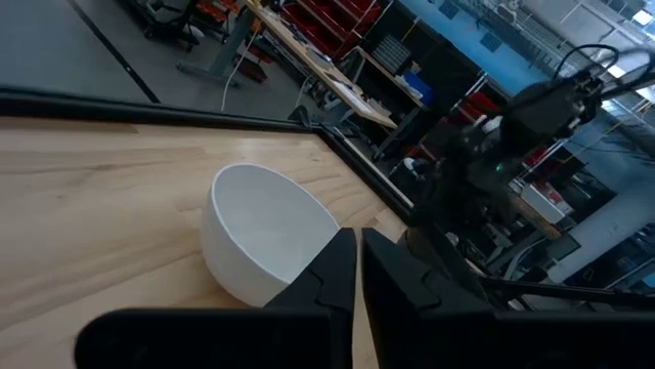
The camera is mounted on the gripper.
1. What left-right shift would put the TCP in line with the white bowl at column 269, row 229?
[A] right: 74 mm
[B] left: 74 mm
[B]
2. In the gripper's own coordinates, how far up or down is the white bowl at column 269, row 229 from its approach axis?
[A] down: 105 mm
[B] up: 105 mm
[A]
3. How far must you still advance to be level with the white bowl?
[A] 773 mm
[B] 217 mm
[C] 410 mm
[B]
